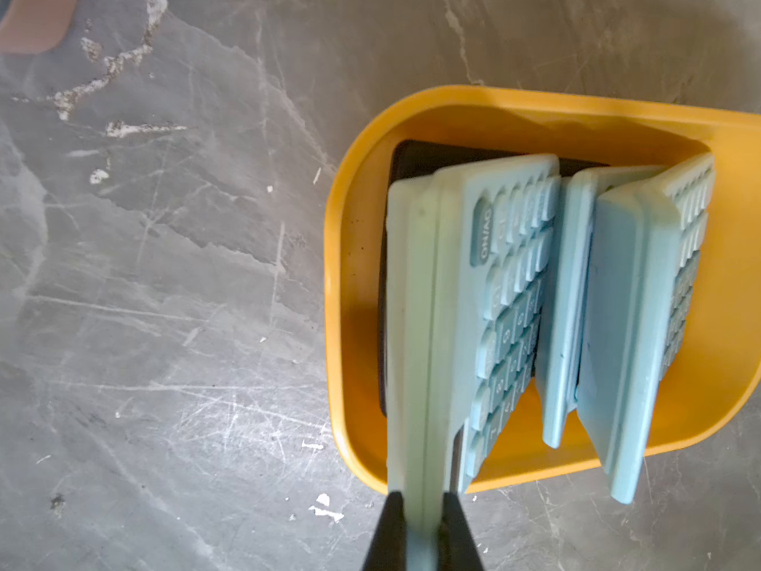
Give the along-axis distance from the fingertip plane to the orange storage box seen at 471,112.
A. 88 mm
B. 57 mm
A.
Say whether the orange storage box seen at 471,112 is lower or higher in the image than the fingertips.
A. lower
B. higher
B.
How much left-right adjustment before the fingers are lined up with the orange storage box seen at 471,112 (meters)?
0.020 m to the right
